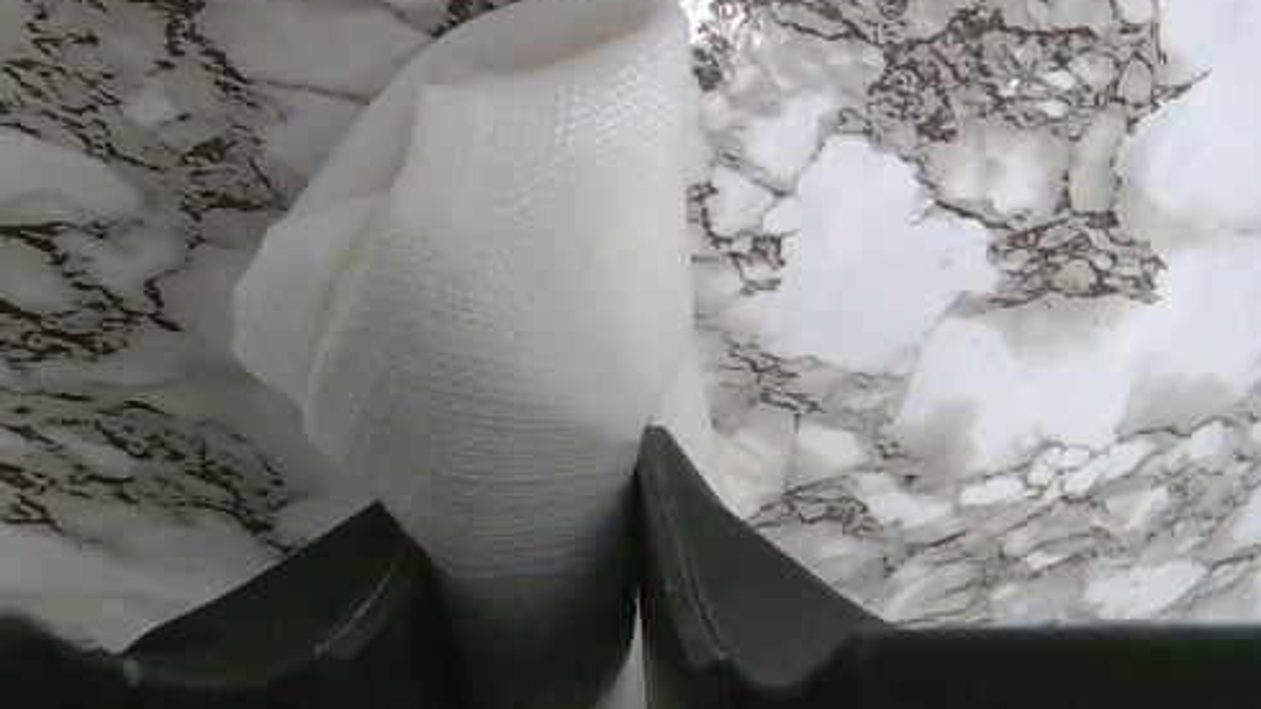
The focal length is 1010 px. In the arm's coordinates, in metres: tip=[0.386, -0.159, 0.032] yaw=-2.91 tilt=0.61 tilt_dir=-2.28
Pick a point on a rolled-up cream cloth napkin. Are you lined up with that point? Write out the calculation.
Rolled-up cream cloth napkin: pixel (468, 304)
Spot straight below the gripper: (514, 397)
Gap right in the image ≈ -0.020 m
Gap up in the image ≈ 0.039 m
Image right, in the arm's axes = (cos(yaw), sin(yaw)) = (cos(-2.91), sin(-2.91)) = (-0.973, -0.230)
Image up, in the arm's axes = (-sin(yaw), cos(yaw)) = (0.230, -0.973)
Move = gap right × image right + gap up × image up = -0.020 × (-0.973, -0.230) + 0.039 × (0.230, -0.973) = (0.028, -0.033) m
New position = tip + move = (0.386, -0.159) + (0.028, -0.033) = (0.414, -0.192) m
Length of the move = √(0.028² + (-0.033)²) = 0.043 m
Lined up (within 0.02 m)? 0.043 ≥ 0.02, so no
